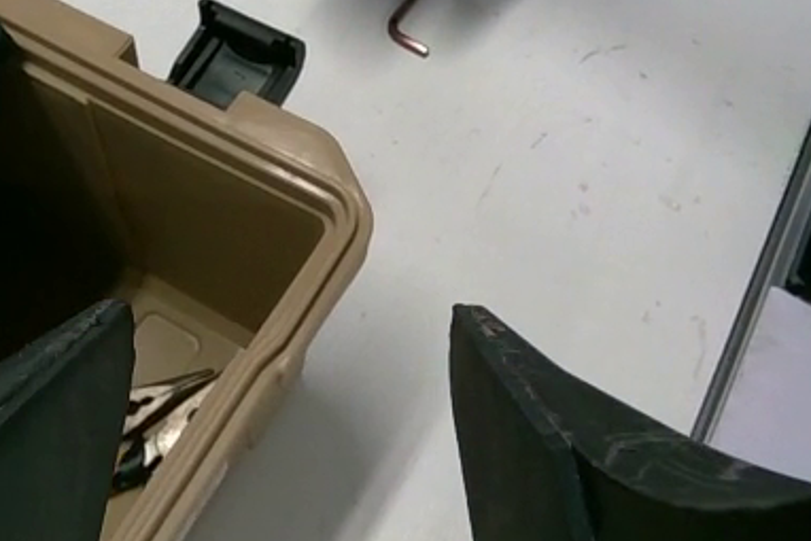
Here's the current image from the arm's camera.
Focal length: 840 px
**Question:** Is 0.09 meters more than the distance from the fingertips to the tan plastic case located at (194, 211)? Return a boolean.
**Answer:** False

